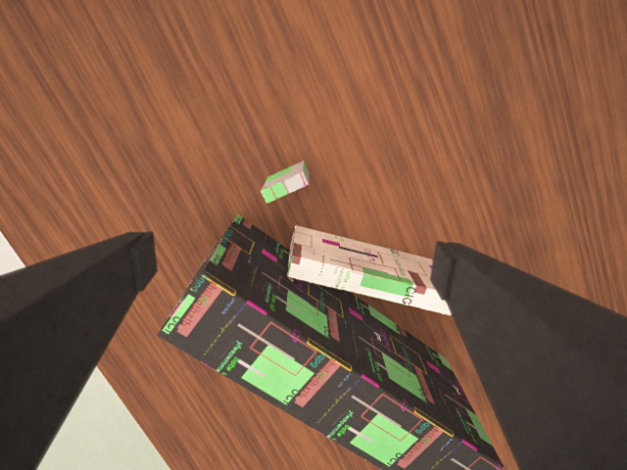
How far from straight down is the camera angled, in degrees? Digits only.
18
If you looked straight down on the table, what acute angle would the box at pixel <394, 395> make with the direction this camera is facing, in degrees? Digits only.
51
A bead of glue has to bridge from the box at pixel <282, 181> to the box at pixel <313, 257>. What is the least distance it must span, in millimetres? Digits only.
35
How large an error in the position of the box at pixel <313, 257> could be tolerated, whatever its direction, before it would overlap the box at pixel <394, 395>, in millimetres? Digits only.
6
